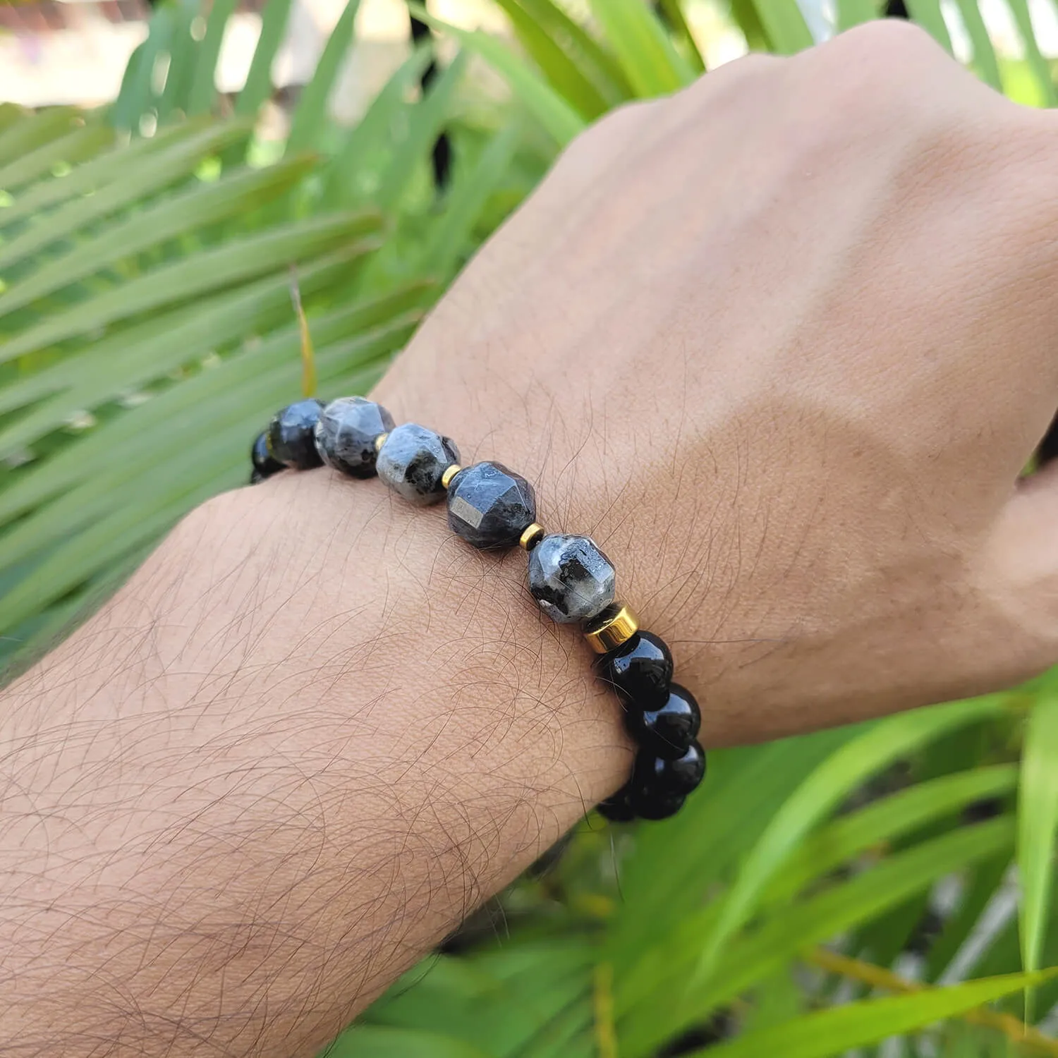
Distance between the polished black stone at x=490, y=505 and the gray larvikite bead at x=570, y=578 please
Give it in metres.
Around 0.012 m, point to point.
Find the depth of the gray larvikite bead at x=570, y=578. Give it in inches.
The camera is 6.4 in from the gray larvikite bead at x=570, y=578.
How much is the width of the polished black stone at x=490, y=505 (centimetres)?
Looks like 1.0 cm.
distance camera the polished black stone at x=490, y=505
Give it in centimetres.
Its depth is about 16.6 cm.
